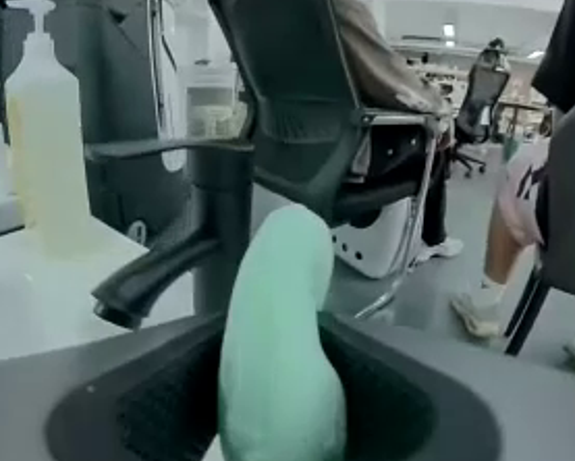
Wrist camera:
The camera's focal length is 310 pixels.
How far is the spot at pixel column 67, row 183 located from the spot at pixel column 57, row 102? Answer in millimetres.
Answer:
99
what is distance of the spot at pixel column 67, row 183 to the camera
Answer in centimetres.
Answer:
33.0
